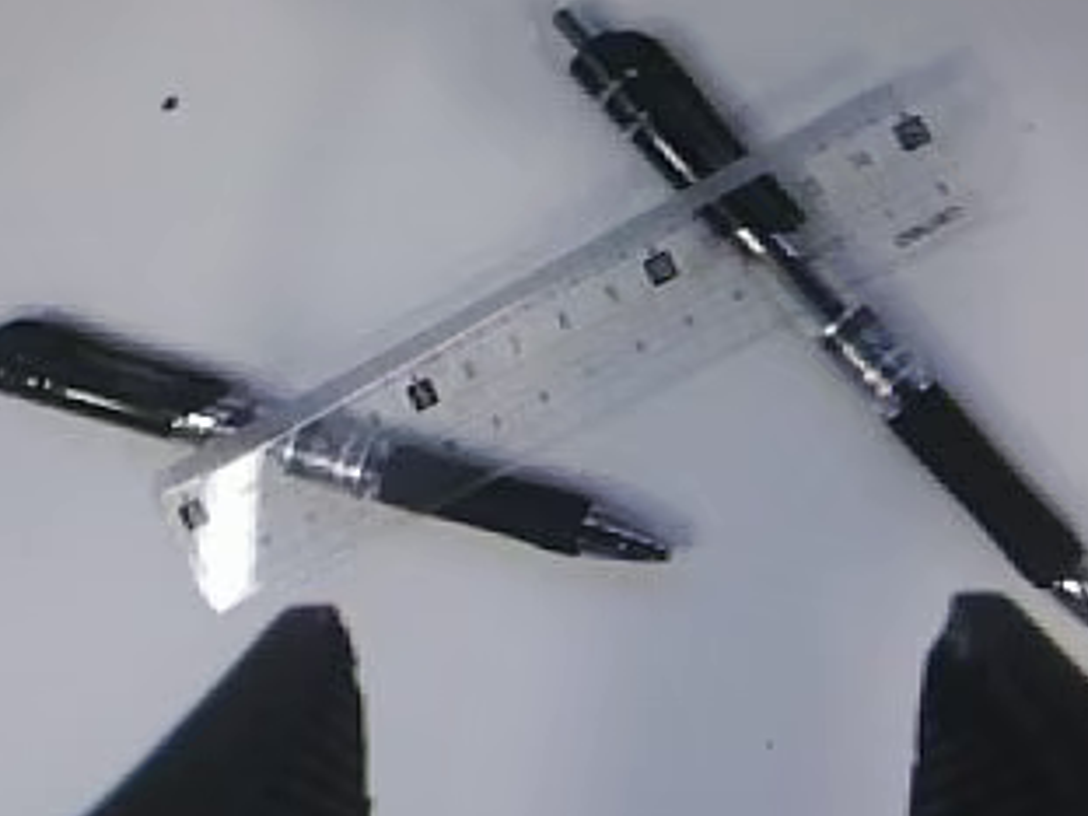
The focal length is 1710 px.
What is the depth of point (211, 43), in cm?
32.8
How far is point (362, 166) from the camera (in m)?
0.322
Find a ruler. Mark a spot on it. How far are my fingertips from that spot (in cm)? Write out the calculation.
Where the fingertips would meet: pixel (625, 649), depth ≈ 12.1 cm
Ruler: pixel (648, 302), depth ≈ 30.2 cm
Forward = object depth − fingertip depth = 30.2 − 12.1 = 18.1 cm
Right of the fingertips ≈ 0.2 cm
Down from the fingertips ≈ -2.3 cm
Straight-line distance = √(forward² + right² + down²) = √(18.1² + 0.2² + (-2.3)²) = 18.2 cm
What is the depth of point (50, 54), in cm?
33.5
